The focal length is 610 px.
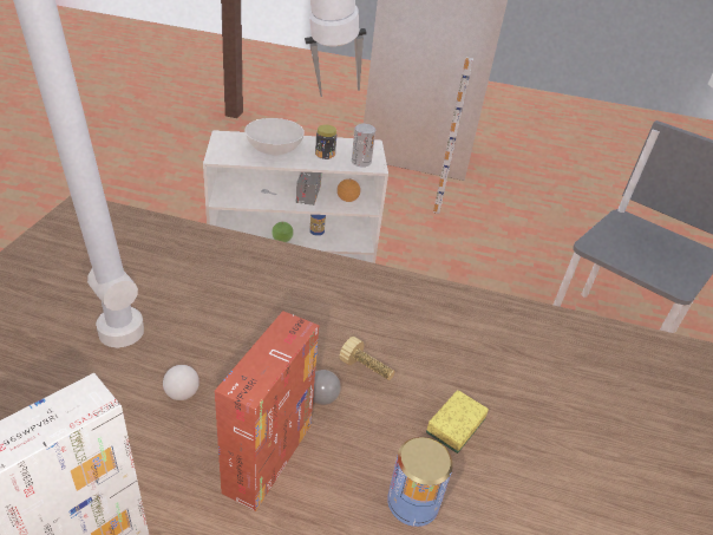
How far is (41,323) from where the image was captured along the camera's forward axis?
1081 millimetres

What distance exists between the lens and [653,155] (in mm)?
2378

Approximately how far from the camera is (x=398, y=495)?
827mm

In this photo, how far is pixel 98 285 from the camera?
985mm

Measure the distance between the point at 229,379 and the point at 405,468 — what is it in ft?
0.85

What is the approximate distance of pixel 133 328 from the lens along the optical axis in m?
1.05

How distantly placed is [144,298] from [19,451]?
614 millimetres

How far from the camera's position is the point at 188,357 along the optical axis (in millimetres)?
1053

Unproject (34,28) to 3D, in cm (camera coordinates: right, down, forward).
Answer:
(-38.5, -28.6, 71.6)

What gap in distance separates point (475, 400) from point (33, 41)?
0.82 metres

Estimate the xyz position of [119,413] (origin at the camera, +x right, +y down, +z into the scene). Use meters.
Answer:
(-0.246, 0.152, 0.623)

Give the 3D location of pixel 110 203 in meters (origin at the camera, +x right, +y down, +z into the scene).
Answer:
(-0.574, -0.148, 1.400)

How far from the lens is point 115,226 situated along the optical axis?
52.48 inches

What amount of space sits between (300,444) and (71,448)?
0.41m

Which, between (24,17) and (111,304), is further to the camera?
(111,304)

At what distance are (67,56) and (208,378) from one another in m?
0.54

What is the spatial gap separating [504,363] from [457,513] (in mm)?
328

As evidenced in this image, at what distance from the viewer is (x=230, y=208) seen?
1.97 m

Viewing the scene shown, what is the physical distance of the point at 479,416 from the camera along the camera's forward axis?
0.98m
